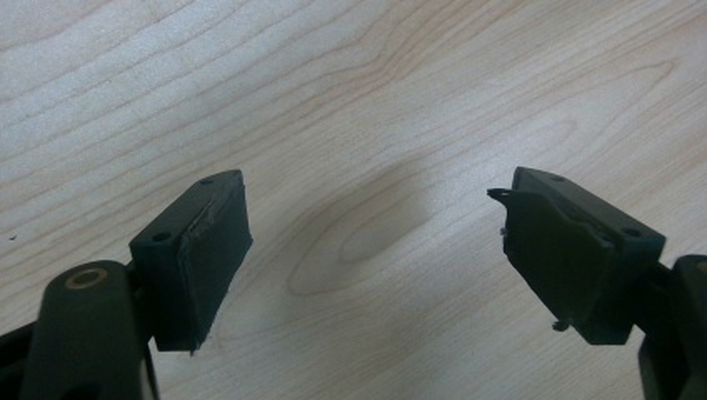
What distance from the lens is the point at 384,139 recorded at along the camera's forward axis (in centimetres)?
13.1

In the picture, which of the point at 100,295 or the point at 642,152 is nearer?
the point at 100,295

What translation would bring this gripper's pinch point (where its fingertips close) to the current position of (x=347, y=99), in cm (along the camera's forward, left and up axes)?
(2.0, 0.7, 3.1)

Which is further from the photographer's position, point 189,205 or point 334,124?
point 334,124

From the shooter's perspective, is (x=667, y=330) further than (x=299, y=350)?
No

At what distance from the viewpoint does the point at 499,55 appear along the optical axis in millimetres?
134

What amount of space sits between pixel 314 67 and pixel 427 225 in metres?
0.070

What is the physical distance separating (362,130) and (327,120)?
1.3 centimetres

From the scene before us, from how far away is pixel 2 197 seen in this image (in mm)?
116

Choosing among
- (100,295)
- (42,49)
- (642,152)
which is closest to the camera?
(100,295)

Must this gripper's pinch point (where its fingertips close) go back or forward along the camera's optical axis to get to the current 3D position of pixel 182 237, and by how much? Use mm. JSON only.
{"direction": "back", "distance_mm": 38}

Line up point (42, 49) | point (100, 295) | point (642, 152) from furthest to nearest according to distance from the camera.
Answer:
point (642, 152)
point (42, 49)
point (100, 295)

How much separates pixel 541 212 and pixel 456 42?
0.075 m

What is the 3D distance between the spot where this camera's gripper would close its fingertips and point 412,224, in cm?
3.5

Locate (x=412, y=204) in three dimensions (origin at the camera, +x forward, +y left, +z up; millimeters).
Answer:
(134, -22, -1)

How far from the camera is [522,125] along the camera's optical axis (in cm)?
13.7

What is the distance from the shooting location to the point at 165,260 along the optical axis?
0.067 m

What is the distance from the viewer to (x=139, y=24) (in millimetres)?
117

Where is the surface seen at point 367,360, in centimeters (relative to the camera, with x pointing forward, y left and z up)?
(13.7, -0.5, -6.1)

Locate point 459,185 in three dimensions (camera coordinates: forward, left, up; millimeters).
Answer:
(136, -40, 5)

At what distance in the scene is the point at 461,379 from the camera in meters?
0.143

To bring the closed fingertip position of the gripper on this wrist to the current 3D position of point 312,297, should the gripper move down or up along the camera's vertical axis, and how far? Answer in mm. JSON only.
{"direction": "down", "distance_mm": 40}

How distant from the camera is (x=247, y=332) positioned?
130 millimetres

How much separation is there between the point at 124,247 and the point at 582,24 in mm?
186

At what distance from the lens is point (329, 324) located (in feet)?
0.438

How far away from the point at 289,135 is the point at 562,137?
10.4 cm

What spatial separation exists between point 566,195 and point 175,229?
85 mm
